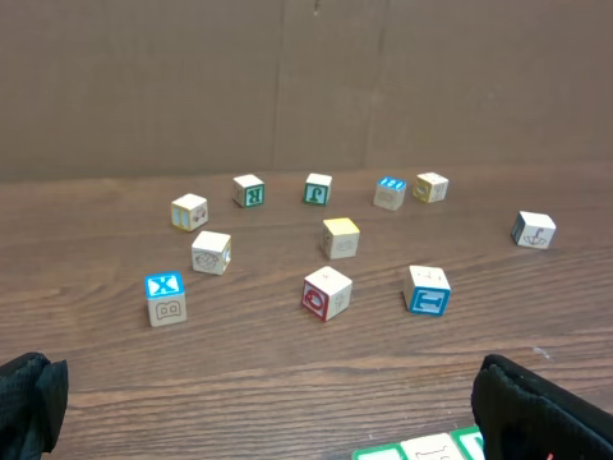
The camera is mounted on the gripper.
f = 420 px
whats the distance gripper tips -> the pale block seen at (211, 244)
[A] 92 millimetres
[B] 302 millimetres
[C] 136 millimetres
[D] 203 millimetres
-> [B] 302 millimetres
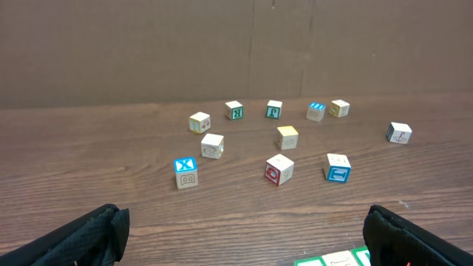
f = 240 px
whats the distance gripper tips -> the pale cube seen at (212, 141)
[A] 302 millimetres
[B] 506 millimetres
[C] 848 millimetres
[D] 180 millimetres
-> [A] 302 millimetres
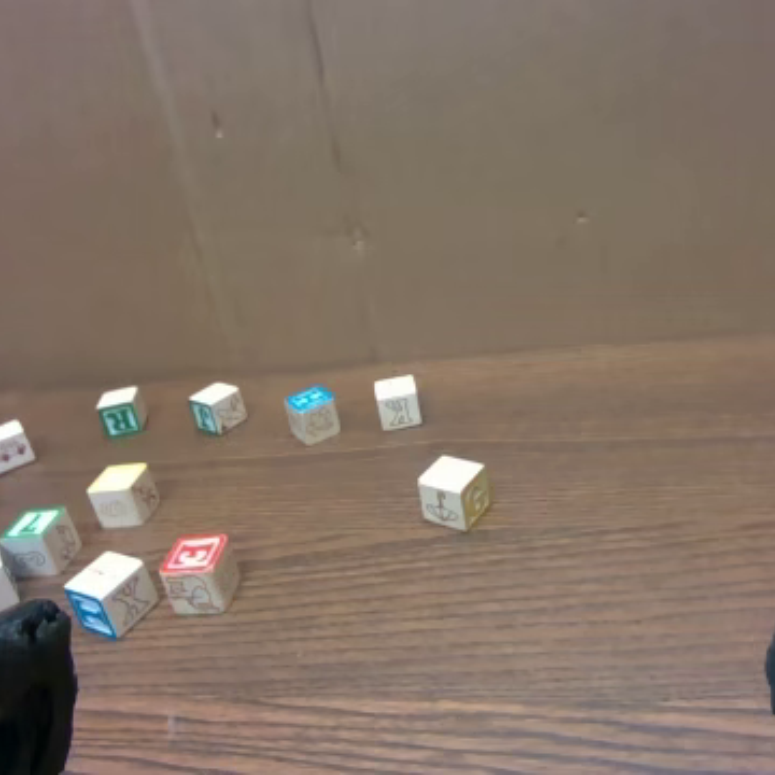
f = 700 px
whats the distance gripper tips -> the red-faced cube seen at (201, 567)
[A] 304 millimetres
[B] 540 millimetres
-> [A] 304 millimetres
